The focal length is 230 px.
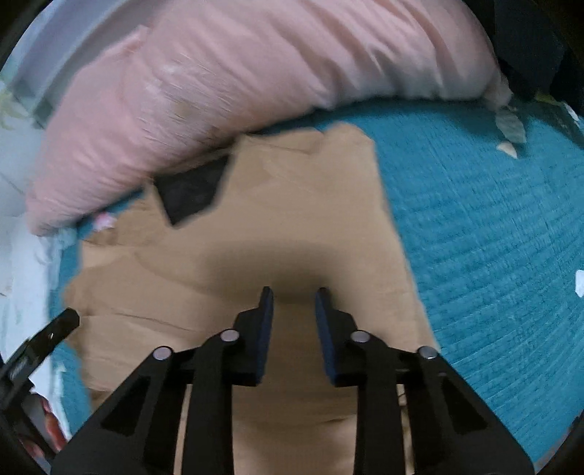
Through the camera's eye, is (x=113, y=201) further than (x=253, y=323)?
Yes

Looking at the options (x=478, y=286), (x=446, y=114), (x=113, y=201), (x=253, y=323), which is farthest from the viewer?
(x=113, y=201)

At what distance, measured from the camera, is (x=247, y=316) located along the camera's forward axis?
9.6cm

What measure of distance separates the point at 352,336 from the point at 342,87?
21.6cm

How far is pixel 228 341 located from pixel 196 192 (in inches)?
9.25

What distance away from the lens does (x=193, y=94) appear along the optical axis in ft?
0.57

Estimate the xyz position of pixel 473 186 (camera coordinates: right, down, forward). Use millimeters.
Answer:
(204, -59, 188)

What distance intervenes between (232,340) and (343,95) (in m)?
0.23

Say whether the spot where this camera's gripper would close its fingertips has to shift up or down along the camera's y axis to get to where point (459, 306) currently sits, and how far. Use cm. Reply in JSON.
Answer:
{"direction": "down", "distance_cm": 2.3}

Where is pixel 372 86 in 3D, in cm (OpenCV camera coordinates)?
(8.1, -15.4, 17.9)

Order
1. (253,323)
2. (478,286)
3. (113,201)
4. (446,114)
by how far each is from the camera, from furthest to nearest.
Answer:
(113,201) → (446,114) → (478,286) → (253,323)

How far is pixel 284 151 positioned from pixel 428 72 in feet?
0.61

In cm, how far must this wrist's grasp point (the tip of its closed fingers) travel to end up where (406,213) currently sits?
14.5

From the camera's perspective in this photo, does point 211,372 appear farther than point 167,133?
No

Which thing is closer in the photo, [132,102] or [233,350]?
[233,350]

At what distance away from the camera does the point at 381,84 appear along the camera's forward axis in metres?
0.18

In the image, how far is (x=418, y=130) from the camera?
0.764ft

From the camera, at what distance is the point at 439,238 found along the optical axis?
0.18 meters

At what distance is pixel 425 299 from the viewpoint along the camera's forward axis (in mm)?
166

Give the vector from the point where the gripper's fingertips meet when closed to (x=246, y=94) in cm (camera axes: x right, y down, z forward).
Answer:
(-4.5, -17.4, 5.2)

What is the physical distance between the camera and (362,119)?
0.26 metres

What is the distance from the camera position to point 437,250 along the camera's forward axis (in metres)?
0.18

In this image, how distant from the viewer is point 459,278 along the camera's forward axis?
0.16 meters

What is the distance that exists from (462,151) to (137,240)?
0.44 meters

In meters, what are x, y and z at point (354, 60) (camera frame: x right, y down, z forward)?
(0.057, -0.162, 0.152)

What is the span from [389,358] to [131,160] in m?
0.32

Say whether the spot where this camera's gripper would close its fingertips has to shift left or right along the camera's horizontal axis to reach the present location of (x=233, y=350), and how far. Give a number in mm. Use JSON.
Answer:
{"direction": "left", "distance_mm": 23}
